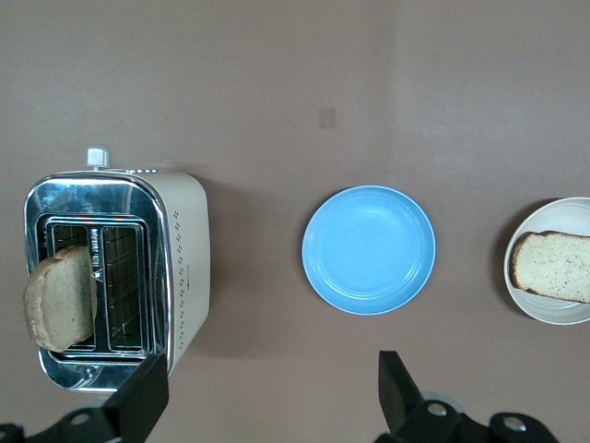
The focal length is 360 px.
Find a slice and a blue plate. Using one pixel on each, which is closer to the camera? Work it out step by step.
Slice: pixel (60, 293), depth ≈ 36.1 cm
Blue plate: pixel (370, 248), depth ≈ 54.6 cm
Compare the depths: 36.1 < 54.6
Answer: slice
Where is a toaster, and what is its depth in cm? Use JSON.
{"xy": [140, 221], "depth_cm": 36.6}
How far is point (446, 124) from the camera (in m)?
0.52
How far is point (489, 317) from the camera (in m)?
0.57
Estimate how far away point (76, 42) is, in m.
0.51
